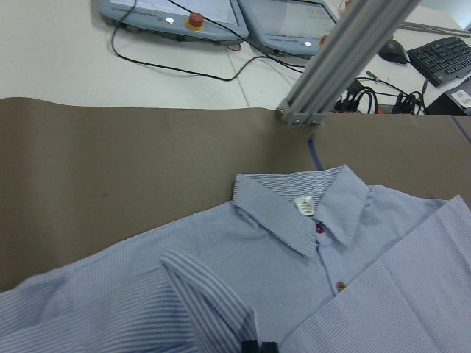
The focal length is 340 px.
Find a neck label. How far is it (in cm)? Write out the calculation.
Position in the image: (303, 205)
Opposite edges: (304, 196), (304, 215)
Span in pixels = 215 - 196 = 19 px
Physical span: about 2.5 cm
Depth = focal length * physical span / span in pixels = 340 * 2.5 / 19 = 44.7 cm
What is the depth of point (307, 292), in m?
0.371
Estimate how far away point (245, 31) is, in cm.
66.3
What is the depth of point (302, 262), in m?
0.388
